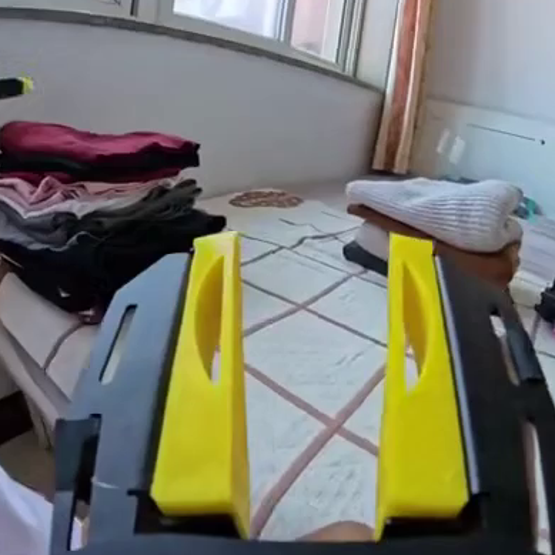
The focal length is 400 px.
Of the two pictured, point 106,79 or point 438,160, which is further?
point 438,160

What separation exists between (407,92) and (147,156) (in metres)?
1.765

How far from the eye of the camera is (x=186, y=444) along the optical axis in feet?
0.223

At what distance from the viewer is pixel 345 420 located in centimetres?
38.8

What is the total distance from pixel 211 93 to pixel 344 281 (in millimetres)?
834

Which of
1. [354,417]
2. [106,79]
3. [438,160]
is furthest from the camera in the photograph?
[438,160]

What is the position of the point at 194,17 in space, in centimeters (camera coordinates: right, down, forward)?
(-29.4, -87.2, 117.9)

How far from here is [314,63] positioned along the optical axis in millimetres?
1568

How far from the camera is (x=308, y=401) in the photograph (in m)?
0.414

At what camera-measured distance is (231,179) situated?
1.383 metres

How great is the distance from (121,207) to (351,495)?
46.3cm

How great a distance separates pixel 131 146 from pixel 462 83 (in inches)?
83.69

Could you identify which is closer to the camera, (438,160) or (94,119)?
(94,119)

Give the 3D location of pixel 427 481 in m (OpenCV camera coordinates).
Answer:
(0.025, 0.035, 0.060)

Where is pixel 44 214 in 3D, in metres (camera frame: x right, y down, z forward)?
(-0.326, -0.088, 0.505)

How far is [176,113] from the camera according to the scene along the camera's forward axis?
1.127 meters

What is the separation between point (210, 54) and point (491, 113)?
1.636 meters

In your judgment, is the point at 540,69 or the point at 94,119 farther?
the point at 540,69

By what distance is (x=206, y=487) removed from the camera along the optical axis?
6.2 centimetres

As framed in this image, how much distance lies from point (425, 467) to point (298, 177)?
1686 mm

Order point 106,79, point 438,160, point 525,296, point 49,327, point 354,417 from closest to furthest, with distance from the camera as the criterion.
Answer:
point 354,417
point 49,327
point 525,296
point 106,79
point 438,160

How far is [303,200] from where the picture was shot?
1.307m

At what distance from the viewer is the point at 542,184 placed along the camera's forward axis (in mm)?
1842
